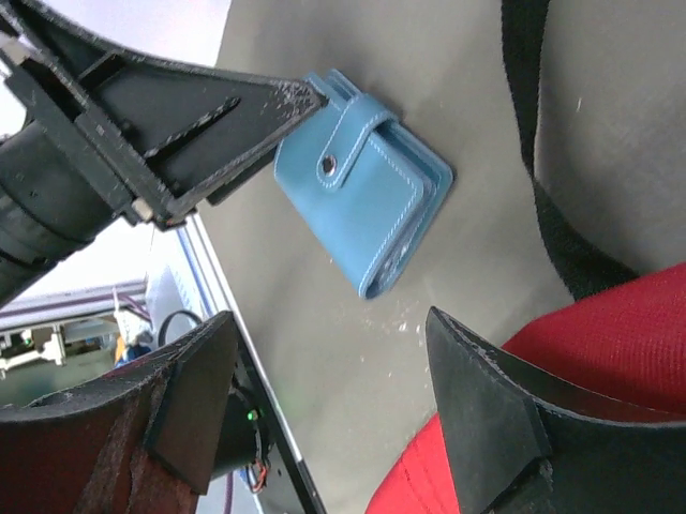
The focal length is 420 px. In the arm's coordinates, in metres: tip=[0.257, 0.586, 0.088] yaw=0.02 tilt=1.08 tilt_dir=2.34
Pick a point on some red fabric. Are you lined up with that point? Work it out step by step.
Red fabric: at (615, 343)
Where the gripper would land if it went straight down: (446, 291)
Gap right in the image ≈ 0.083 m
Gap up in the image ≈ 0.011 m (measured parallel to the ground, though from here the point appears below the landing spot)
Image right, in the arm's axes = (cos(yaw), sin(yaw)) = (cos(0.02), sin(0.02)) = (1.000, 0.020)
Image up, in the arm's axes = (-sin(yaw), cos(yaw)) = (-0.020, 1.000)
Move = gap right × image right + gap up × image up = 0.083 × (1.000, 0.020) + 0.011 × (-0.020, 1.000) = (0.083, 0.013) m
Goal = tip + move = (0.257, 0.586) + (0.083, 0.013) = (0.340, 0.599) m
Length of the move = √(0.083² + 0.013²) = 0.084 m
Lined up (within 0.02 m)? 0.084 ≥ 0.02, so no
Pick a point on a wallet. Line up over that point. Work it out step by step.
Wallet: at (368, 186)
Where the gripper would land if it went straight down: (446, 291)
Gap right in the image ≈ -0.029 m
Gap up in the image ≈ 0.047 m
Image right, in the arm's axes = (cos(yaw), sin(yaw)) = (cos(0.02), sin(0.02)) = (1.000, 0.020)
Image up, in the arm's axes = (-sin(yaw), cos(yaw)) = (-0.020, 1.000)
Move = gap right × image right + gap up × image up = -0.029 × (1.000, 0.020) + 0.047 × (-0.020, 1.000) = (-0.030, 0.046) m
Goal = tip + move = (0.257, 0.586) + (-0.030, 0.046) = (0.227, 0.632) m
Length of the move = √((-0.030)² + 0.046²) = 0.055 m
Lined up to begin with (within 0.02 m)? 0.055 ≥ 0.02, so no
